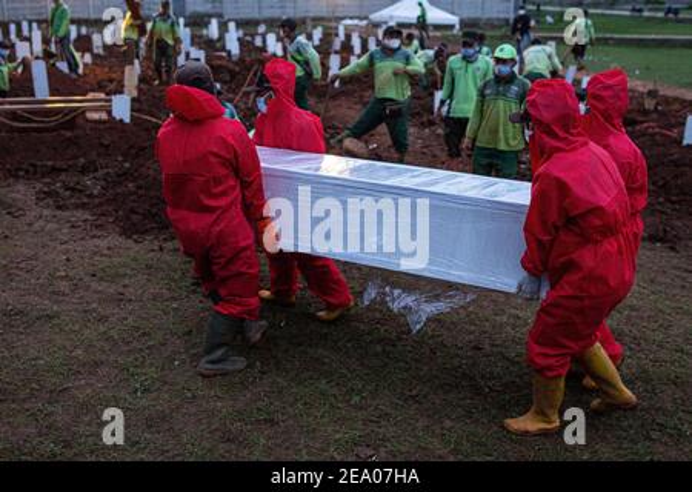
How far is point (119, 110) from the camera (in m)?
10.562
